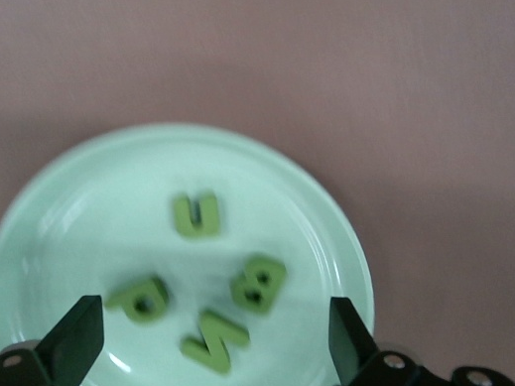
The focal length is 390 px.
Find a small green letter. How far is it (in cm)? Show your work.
Position in the image: (143, 302)
Edge pixels: (131, 286), (145, 322)
Size in pixels = √((145 − 131)² + (322 − 286)²) = 39 px
True size ≈ 2.2 cm
Depth = focal length × true size ÷ size in pixels = 390 × 2.2 ÷ 39 = 22.0 cm
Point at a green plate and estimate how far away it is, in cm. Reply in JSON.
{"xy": [90, 227], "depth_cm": 20.8}
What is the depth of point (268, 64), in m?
0.198
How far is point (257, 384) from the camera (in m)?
0.224
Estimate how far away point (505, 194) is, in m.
0.208
